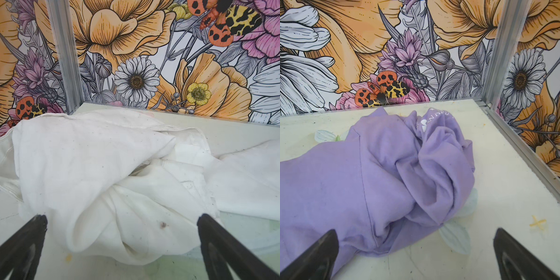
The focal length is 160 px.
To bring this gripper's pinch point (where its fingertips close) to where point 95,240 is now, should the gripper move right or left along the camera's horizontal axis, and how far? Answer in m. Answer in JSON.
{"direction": "left", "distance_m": 0.022}

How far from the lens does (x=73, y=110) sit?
1.572 ft

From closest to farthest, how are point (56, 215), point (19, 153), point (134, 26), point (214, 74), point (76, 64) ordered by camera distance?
1. point (56, 215)
2. point (19, 153)
3. point (134, 26)
4. point (214, 74)
5. point (76, 64)

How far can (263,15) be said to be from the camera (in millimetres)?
326

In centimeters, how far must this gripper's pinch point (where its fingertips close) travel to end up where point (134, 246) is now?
6.2

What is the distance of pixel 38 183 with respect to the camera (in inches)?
4.63

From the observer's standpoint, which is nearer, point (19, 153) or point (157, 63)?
point (19, 153)

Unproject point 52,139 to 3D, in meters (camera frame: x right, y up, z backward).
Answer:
(-0.081, 0.000, -0.137)

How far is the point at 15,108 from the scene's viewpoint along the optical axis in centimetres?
29.3

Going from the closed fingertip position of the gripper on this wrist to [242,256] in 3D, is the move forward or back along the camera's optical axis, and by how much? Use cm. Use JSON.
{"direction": "back", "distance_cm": 2.5}

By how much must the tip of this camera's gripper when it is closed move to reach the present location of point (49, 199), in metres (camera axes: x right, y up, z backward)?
(-0.054, 0.007, -0.014)

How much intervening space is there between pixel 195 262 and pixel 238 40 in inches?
15.54

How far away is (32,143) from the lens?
0.436 feet

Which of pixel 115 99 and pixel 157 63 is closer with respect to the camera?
pixel 157 63

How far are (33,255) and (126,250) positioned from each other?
0.08 metres

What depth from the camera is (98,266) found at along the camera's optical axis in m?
0.17

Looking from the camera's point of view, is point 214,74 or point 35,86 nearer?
point 35,86

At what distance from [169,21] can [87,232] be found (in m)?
0.41

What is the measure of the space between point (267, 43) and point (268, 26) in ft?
0.09

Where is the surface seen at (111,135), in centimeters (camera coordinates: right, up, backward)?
(-3.0, 0.4, -15.9)

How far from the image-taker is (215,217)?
0.664 ft

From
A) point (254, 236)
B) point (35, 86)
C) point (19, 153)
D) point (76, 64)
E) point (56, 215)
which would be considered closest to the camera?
point (56, 215)

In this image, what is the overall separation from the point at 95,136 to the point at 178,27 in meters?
0.34

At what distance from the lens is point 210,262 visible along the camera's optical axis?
9.1 centimetres

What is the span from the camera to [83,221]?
0.364ft

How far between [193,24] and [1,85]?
0.40 m

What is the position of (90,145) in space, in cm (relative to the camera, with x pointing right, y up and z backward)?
(-4.7, -0.5, -14.3)
